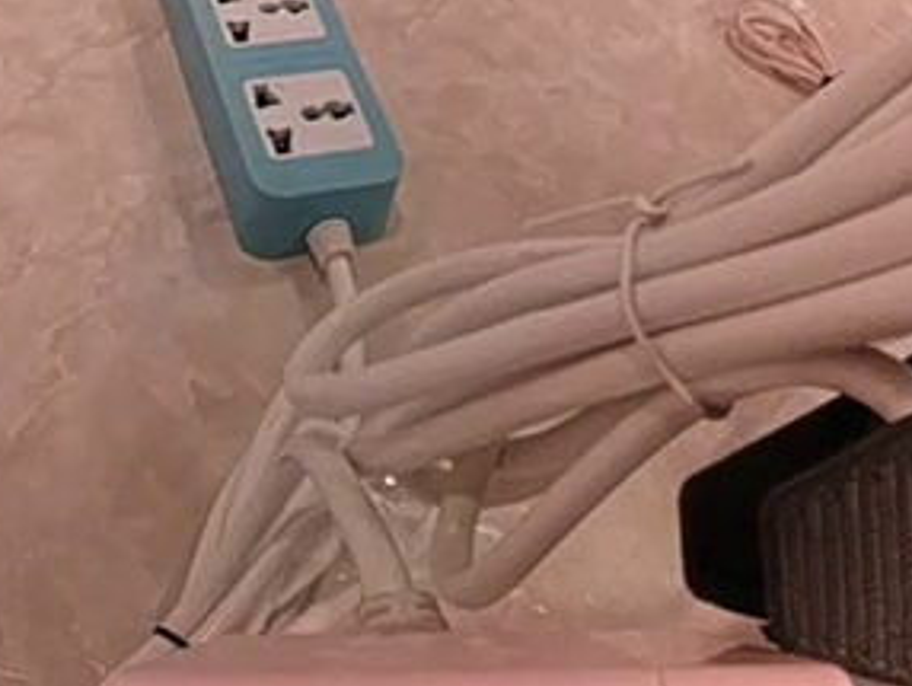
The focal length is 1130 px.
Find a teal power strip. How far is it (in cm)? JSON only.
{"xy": [294, 129], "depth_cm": 33.3}
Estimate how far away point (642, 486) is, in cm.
34.3
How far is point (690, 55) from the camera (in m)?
0.444
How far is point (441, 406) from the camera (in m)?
0.132
